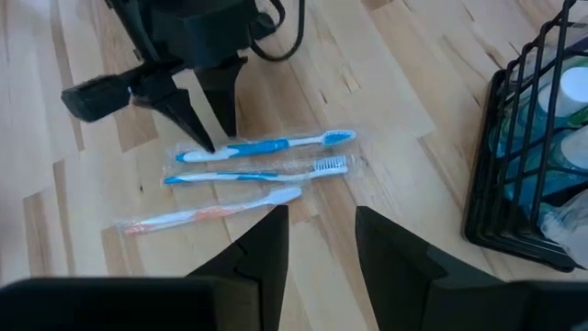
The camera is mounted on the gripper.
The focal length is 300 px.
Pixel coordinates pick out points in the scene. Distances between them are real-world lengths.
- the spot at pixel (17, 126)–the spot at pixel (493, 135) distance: 0.527 m.
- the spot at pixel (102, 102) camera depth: 0.200 m.
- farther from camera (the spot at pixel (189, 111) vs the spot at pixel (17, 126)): The spot at pixel (17, 126).
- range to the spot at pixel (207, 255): 0.287 m.
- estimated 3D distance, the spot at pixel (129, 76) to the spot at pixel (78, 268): 0.217 m.
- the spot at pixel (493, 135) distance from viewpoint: 0.251 m.
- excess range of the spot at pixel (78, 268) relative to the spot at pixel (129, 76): 0.087 m.
